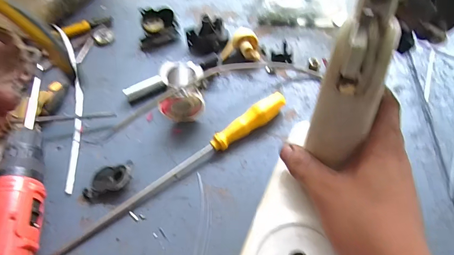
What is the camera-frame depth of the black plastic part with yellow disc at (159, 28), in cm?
48.1
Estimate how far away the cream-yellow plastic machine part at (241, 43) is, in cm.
44.8
